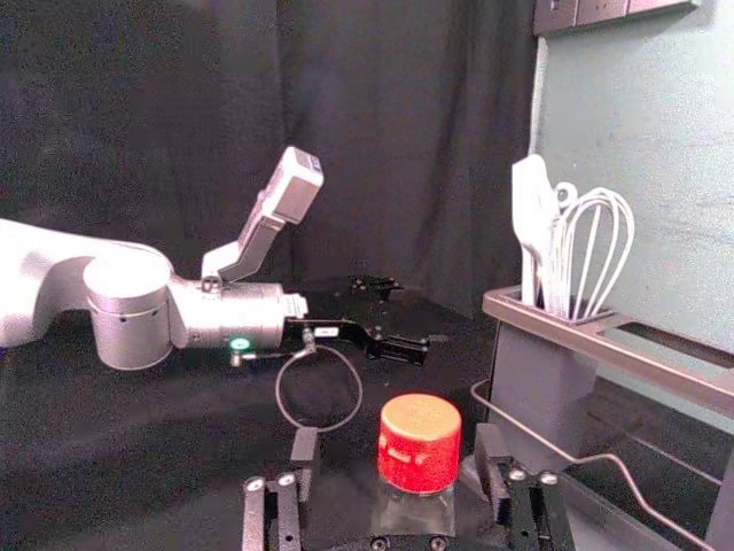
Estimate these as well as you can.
Q: Give me the range from the camera to the spot at pixel (414, 91). A rough figure will do.
A: 0.81 metres.
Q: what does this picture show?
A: A gripper's-eye view of a red-lidded clear container, with another robot arm on the left and a holder of white kitchen utensils on the right.
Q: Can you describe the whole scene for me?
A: A clear container with a red-orange lid sits between the dark gripper jaws at the bottom of the view. A white and silver robot arm with a black gripper reaches in from the left against black curtains. On the right, white utensils including a whisk stand in a grey holder on a rack by a pale wall.
Q: which is deeper the red cap @ (420, 441) or the spot at pixel (650, 106)
A: The spot at pixel (650, 106).
Q: Give me the range from the camera to the spot at pixel (487, 319). A rough figure will do.
A: 0.97 metres.
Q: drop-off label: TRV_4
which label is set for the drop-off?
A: The drop-off label is TRV_4.
